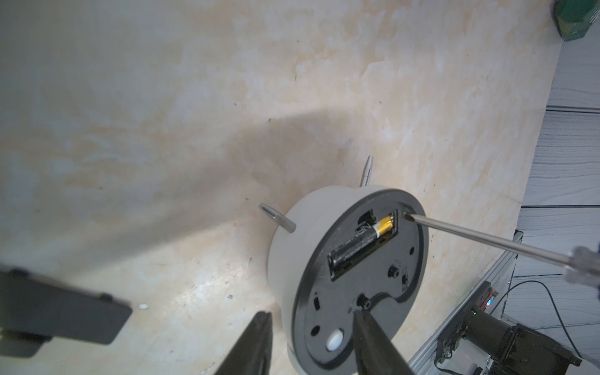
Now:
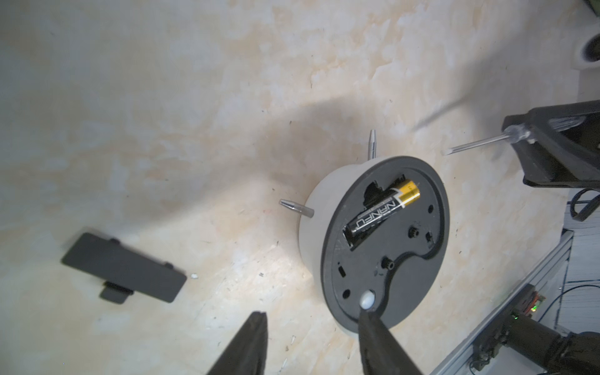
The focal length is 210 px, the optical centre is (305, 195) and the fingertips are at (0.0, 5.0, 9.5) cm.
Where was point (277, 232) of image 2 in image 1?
[250, 247]
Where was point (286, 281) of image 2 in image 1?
[259, 301]
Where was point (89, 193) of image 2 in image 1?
out of view
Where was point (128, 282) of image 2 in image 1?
[42, 327]
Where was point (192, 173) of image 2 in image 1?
[138, 179]
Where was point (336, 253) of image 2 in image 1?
[316, 281]
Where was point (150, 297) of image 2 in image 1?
[77, 341]
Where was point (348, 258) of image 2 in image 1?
[326, 289]
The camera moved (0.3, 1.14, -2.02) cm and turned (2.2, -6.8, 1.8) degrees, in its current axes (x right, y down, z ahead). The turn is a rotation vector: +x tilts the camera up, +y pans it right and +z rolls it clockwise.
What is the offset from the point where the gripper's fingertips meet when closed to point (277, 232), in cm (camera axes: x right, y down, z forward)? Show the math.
Same point in image 1: (250, 247)
Lens distortion: small
With the camera's turn undone = (250, 247) rotated by (-2.2, 6.8, -1.8) degrees = (277, 256)
Shift in y = 256 - 232 = 24 px
Pixels from centre = 256 - 195 = 61 px
Depth = (focal length * move down - pixels from centre * move ahead) / shift = (210 * 1.14 - 61 * (-2.02)) / 24 = (239.4 - (-123.22)) / 24 = 362.62 / 24 = 15.1 cm
Right of the camera: about -2.0 cm
Down from the camera: about 2.5 cm
From the fingertips = (right, down, depth) - fingertips = (-2.0, 2.5, 15.1) - (0.0, 5.0, 9.5) = (-2.0, -2.5, 5.6) cm
Would the fingertips close on that exact spot? no
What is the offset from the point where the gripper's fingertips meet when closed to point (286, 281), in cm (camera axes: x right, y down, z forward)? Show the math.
Same point in image 1: (259, 301)
Lens distortion: small
With the camera's turn undone = (259, 301) rotated by (-2.2, 6.8, -1.8) degrees = (287, 310)
Shift in y = 310 - 281 = 29 px
Pixels from centre = 310 - 195 = 115 px
Depth = (focal length * move down - pixels from centre * move ahead) / shift = (210 * 1.14 - 115 * (-2.02)) / 29 = (239.4 - (-232.3)) / 29 = 471.7 / 29 = 16.3 cm
Right of the camera: about -1.5 cm
Down from the camera: about 6.2 cm
From the fingertips = (right, down, depth) - fingertips = (-1.5, 6.2, 16.3) - (0.0, 5.0, 9.5) = (-1.5, 1.2, 6.8) cm
Would the fingertips close on that exact spot? no
